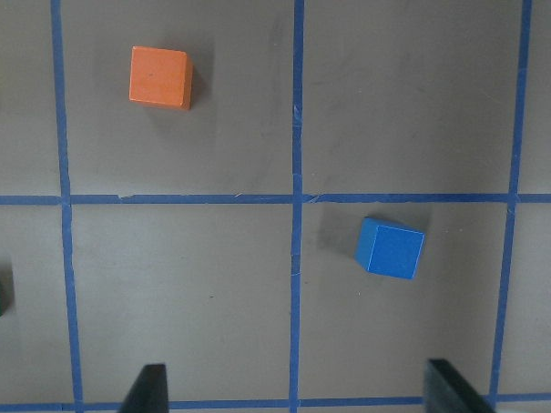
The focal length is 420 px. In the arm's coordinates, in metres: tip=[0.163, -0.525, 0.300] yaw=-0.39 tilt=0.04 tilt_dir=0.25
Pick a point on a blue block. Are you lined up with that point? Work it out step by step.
Blue block: pixel (390, 246)
Spot straight below the gripper: (263, 247)
Offset right in the picture ≈ 0.123 m
Offset up in the picture ≈ 0.006 m
Picture right, in the arm's axes = (cos(yaw), sin(yaw)) = (cos(-0.39), sin(-0.39)) = (0.925, -0.380)
Picture up, in the arm's axes = (-sin(yaw), cos(yaw)) = (0.380, 0.925)
Move = offset right × picture right + offset up × picture up = 0.123 × (0.925, -0.380) + 0.006 × (0.380, 0.925) = (0.116, -0.041) m
Goal = tip + move = (0.163, -0.525) + (0.116, -0.041) = (0.279, -0.566) m
Length of the move = √(0.116² + (-0.041)²) = 0.123 m
Lined up (within 0.02 m)? 0.123 ≥ 0.02, so no
